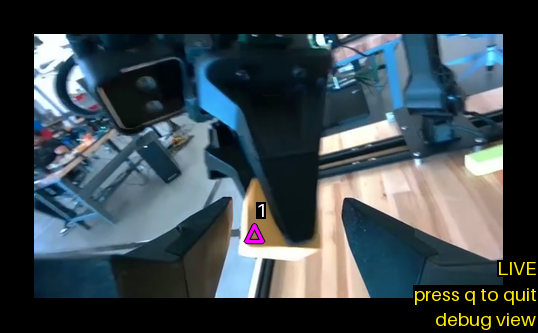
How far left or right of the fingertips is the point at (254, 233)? 1.6 centimeters to the left
